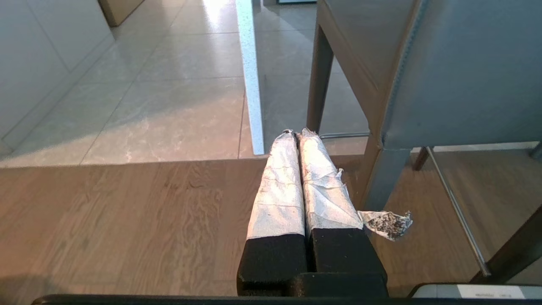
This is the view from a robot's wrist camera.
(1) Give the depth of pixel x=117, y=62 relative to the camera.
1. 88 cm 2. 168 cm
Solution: 2. 168 cm
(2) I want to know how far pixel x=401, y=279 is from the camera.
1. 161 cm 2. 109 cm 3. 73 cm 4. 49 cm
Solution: 3. 73 cm
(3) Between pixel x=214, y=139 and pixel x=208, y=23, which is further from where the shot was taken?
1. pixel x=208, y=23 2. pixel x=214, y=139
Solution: 1. pixel x=208, y=23
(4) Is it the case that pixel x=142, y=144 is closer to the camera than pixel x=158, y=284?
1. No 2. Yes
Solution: 1. No
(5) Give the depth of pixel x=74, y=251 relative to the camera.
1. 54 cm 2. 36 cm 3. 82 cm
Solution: 3. 82 cm
